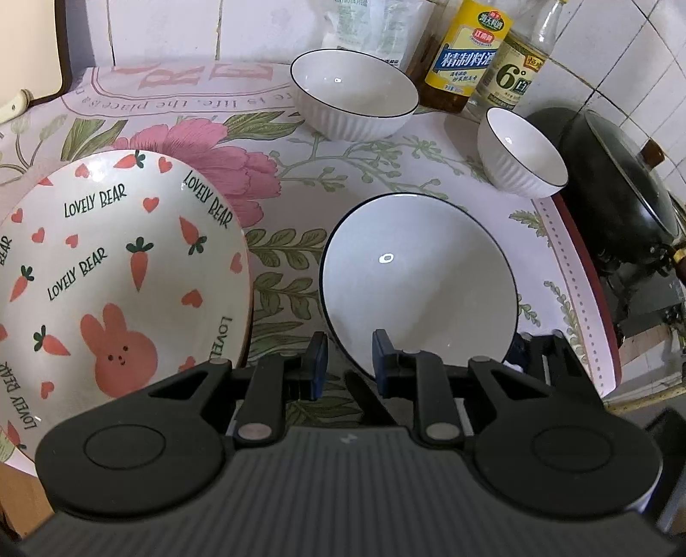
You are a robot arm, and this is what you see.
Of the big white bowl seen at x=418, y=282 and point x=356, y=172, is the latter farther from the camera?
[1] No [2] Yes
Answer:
2
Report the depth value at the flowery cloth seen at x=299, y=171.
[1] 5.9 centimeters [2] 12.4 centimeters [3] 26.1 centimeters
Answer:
3
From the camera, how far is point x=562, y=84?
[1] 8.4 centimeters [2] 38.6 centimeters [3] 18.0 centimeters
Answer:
2
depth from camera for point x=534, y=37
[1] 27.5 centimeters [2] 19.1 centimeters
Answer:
1
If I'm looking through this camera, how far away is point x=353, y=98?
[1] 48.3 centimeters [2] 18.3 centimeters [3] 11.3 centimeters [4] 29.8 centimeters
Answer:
4
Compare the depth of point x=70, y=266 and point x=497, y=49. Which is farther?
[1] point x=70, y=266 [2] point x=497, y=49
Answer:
2
